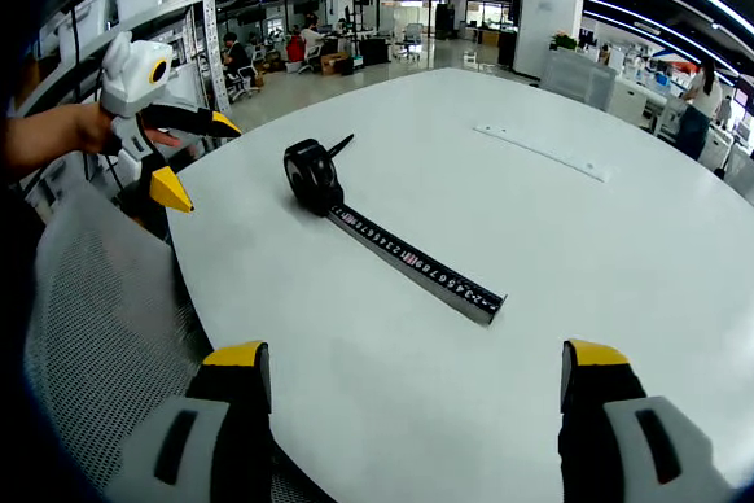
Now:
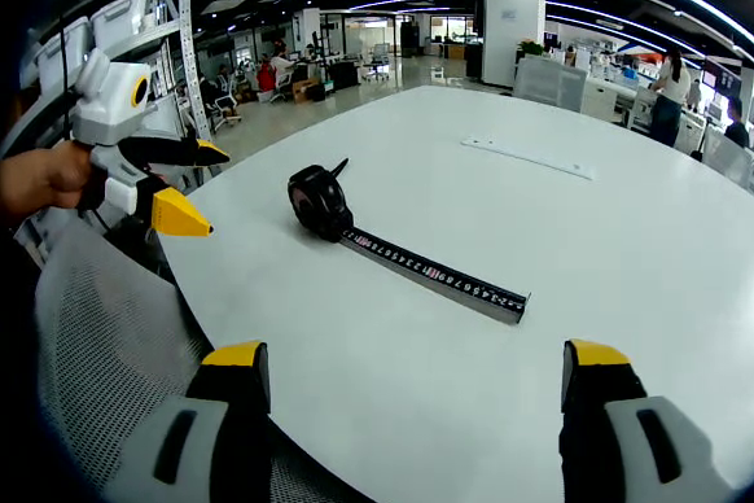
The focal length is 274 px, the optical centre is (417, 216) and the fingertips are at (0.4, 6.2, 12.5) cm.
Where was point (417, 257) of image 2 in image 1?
[397, 240]
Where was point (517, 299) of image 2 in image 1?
[493, 298]
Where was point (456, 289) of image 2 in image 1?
[431, 279]
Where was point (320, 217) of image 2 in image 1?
[310, 190]
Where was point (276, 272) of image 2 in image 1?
[265, 245]
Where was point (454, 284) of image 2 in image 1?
[429, 273]
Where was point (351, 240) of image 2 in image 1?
[338, 216]
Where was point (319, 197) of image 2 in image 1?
[309, 171]
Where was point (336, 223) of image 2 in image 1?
[327, 198]
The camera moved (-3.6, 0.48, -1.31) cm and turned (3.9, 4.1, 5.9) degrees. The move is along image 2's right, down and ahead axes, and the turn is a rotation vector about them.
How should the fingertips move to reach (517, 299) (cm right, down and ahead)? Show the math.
Match in image 1: (493, 298)
Lens distortion: too large to triangulate
Depth by eye ~ 24.6 cm
Right of the camera ~ 9.7 cm
Down from the camera ~ 8.1 cm
Offset = (right, down, depth) - fingertips = (9.7, 8.1, 24.6) - (0.4, 6.2, 12.5) = (9.3, 1.9, 12.1) cm
Between the fingers? no
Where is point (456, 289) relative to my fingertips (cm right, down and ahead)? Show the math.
Match in image 1: (431, 279)
Lens distortion: small
Corrected for the turn = (431, 279) rotated by (-3.9, -4.1, -5.9) degrees = (419, 298)
Shift in x = 419 - 456 = -37 px
Pixels from centre = 419 - 417 = 2 px
Depth = (focal length * move right - pixels from centre * move ahead) / shift = (274 * (-3.6) - 2 * (-1.31)) / (-37) = (-986.4 - (-2.62)) / (-37) = -983.78 / (-37) = 26.6 cm
Right of the camera ~ 3.9 cm
Down from the camera ~ 7.3 cm
Offset = (right, down, depth) - fingertips = (3.9, 7.3, 26.6) - (0.4, 6.2, 12.5) = (3.5, 1.1, 14.1) cm
Between the fingers? no
